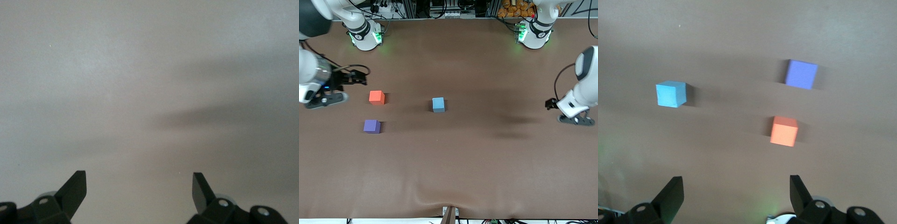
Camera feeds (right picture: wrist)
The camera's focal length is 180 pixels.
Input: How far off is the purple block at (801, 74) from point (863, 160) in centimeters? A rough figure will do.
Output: 35 centimetres
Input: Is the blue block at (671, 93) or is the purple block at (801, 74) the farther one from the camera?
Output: the blue block
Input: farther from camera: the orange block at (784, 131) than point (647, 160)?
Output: no
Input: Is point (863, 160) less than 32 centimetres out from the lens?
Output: no
